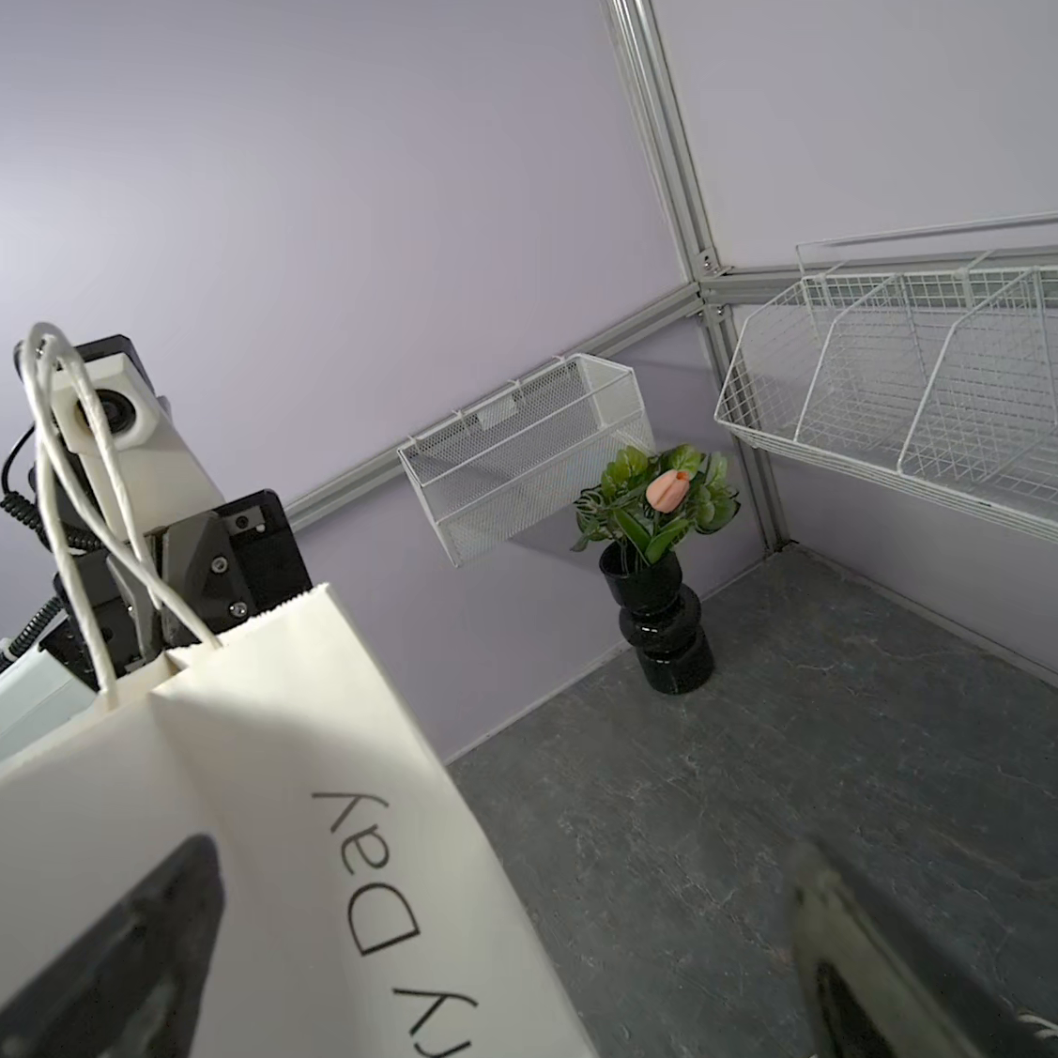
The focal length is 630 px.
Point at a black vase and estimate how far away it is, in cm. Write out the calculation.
Pixel: (657, 621)
Endpoints: (619, 627), (699, 601)
Span in the image = sqrt((699 - 619)^2 + (627 - 601)^2) = 84 px
Actual span ≈ 10.1 cm
Depth = focal length * actual span / span in the image = 630 * 10.1 / 84 = 75.8 cm
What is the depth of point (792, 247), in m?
0.675
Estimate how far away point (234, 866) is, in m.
0.138
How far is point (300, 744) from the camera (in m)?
0.142
